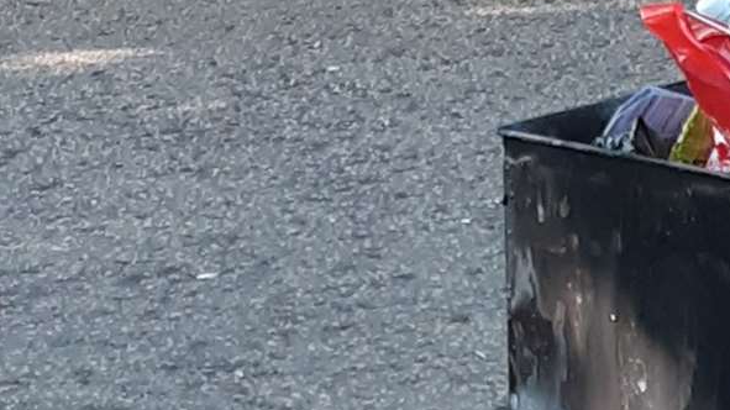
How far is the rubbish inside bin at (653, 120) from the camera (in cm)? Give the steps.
Opposite edges: (598, 136), (710, 154)
Physical span ≈ 15.1 cm
Apparent span = √((710 − 598)² + (154 − 136)²) = 113 px
Focal length ≈ 2340 px
Depth = focal length × physical span / apparent span = 2340 × 15.1 / 113 = 312.7 cm
